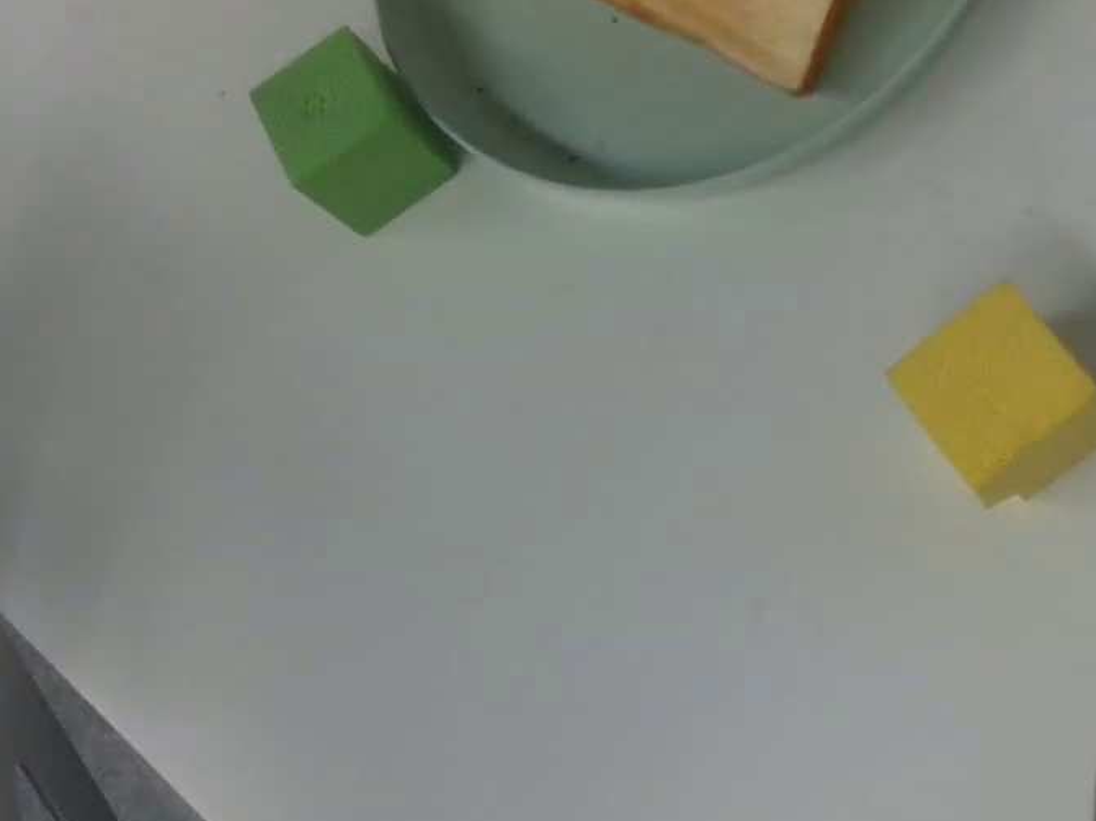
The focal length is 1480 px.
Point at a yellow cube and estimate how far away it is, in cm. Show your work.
Position in the image: (1000, 395)
Edge pixels: (946, 324), (1061, 473)
Size in pixels = √((1061 − 946)² + (473 − 324)²) = 188 px
Actual size ≈ 4.3 cm
Distance from the camera = focal length × actual size / size in pixels = 1480 × 4.3 / 188 = 33.9 cm
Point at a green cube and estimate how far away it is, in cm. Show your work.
Position in the image: (361, 147)
Edge pixels: (290, 178), (407, 95)
Size in pixels = √((407 − 290)² + (178 − 95)²) = 143 px
Actual size ≈ 3.9 cm
Distance from the camera = focal length × actual size / size in pixels = 1480 × 3.9 / 143 = 40.4 cm
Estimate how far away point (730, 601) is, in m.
0.368
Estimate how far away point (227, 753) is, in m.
0.405
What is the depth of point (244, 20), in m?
0.462
